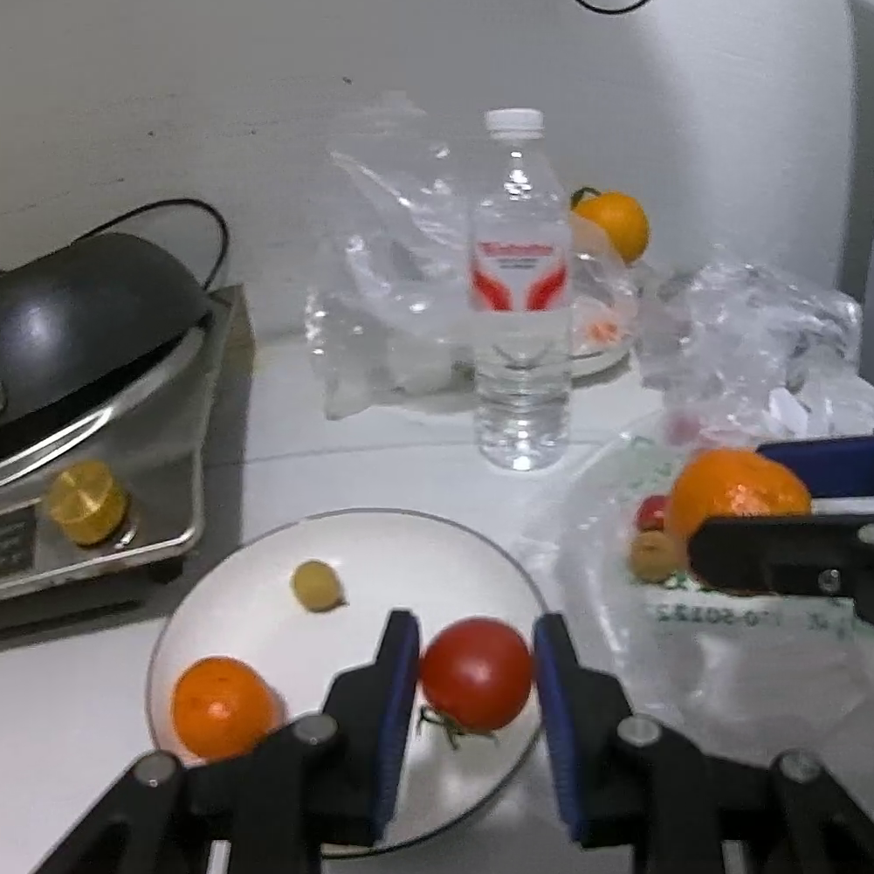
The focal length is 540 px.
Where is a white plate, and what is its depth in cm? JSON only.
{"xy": [389, 570], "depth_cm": 26.8}
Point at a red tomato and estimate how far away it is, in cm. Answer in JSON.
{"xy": [477, 672], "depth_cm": 11.2}
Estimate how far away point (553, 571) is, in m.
0.269
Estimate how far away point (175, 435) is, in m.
0.265
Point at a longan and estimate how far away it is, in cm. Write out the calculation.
Location: (317, 586)
Edges: (306, 561), (326, 612)
Span in pixels = √((326 - 306)² + (612 - 561)²) = 55 px
True span ≈ 2.6 cm
Depth = focal length · true span / span in pixels = 540 · 2.6 / 55 = 25.5 cm
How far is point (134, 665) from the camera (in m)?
0.234
